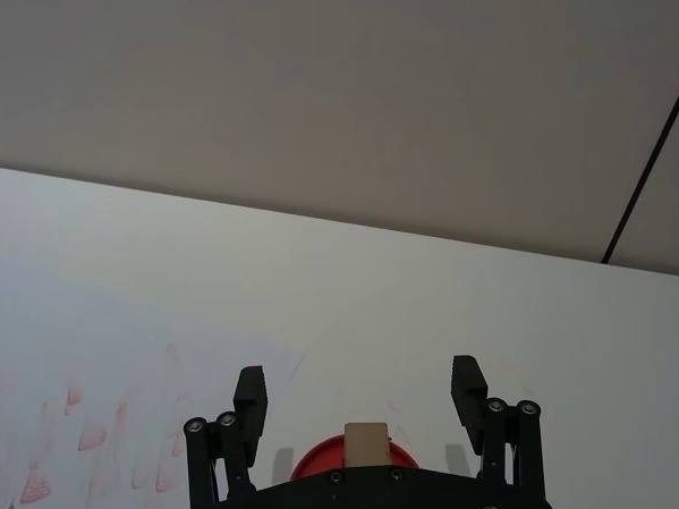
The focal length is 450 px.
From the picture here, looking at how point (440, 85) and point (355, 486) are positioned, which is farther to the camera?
point (440, 85)

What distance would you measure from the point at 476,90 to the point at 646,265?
0.617ft

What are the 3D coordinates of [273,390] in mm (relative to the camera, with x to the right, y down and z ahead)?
(-37, 77, 250)

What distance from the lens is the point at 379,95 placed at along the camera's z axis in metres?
0.314

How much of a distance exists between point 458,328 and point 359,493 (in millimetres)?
195

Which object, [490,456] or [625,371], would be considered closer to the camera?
[490,456]

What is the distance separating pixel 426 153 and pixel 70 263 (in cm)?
27.4

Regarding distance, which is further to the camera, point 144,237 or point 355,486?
point 144,237

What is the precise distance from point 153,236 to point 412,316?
0.690ft

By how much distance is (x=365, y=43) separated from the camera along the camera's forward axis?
29.7cm

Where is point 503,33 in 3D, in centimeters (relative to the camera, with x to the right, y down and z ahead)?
(10.1, -13.5, 27.1)

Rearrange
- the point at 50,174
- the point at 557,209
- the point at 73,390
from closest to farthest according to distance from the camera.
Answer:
the point at 73,390 < the point at 557,209 < the point at 50,174

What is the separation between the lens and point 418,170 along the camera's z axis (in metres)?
0.338

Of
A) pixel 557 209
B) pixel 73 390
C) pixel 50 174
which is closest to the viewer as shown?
pixel 73 390

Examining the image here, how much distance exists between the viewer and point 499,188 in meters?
0.328

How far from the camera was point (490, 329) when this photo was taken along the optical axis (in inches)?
11.20

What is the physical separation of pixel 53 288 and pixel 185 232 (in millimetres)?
98

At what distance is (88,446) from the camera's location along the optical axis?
220 millimetres

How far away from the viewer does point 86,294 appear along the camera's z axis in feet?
0.996

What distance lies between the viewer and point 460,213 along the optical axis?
34.9 cm

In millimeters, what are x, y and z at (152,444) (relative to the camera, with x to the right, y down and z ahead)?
(-93, 95, 222)

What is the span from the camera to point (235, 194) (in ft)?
1.306

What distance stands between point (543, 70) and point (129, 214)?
0.329 metres
